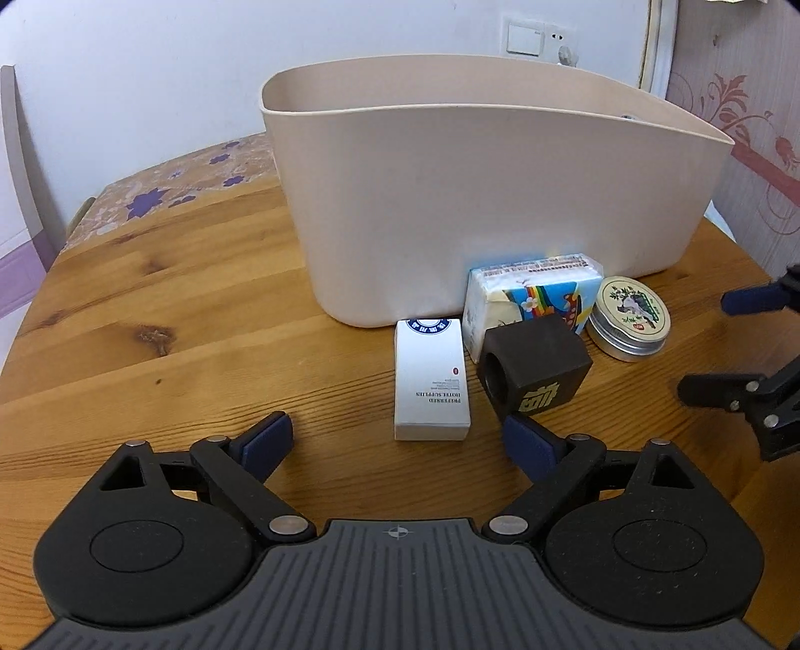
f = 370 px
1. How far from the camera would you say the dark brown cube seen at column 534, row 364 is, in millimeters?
146 millimeters
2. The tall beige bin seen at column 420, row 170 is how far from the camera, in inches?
5 inches
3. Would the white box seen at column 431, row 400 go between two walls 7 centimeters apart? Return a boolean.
true
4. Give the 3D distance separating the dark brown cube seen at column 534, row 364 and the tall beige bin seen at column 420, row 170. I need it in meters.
0.09 meters
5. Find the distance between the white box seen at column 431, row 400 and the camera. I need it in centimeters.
15 centimeters
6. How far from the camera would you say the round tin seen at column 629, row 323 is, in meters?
0.17 meters
